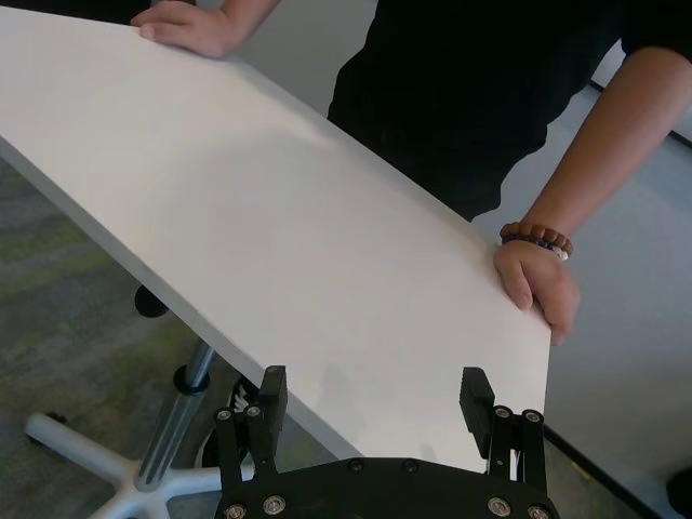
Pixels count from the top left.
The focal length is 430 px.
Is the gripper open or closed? The gripper is open.
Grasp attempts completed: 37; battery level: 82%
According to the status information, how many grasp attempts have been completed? 37 grasp attempts
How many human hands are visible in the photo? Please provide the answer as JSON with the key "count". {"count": 2}
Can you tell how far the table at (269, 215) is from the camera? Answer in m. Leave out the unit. 0.350
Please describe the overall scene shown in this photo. A person dressed in dark clothing stands behind a white table with both hands resting on its edge. The tabletop is bare, and part of a light-coloured table base is visible on the carpeted floor below. A black robotic gripper extends into view from the bottom of the photo.
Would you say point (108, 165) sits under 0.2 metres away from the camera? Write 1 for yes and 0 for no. 0
